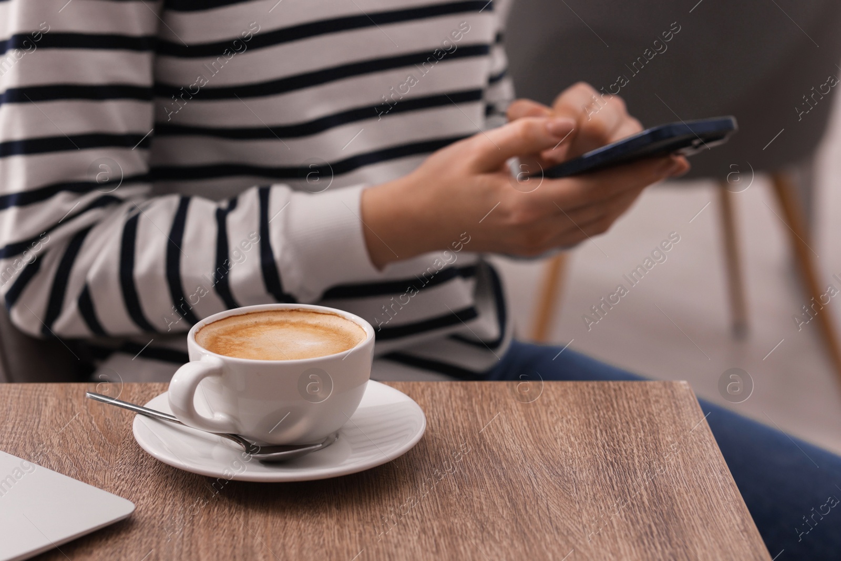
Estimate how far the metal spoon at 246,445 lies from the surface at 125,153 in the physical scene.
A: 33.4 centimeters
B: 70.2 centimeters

A

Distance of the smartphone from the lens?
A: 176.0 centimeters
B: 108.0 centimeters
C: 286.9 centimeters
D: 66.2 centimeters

D

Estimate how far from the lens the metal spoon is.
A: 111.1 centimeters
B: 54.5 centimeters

B

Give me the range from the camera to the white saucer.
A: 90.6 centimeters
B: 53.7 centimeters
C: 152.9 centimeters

B

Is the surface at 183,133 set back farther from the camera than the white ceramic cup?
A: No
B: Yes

B

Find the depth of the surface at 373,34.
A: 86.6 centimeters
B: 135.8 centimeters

A

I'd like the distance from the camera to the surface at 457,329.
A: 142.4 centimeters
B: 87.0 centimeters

B

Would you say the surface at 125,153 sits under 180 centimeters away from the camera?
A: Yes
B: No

A

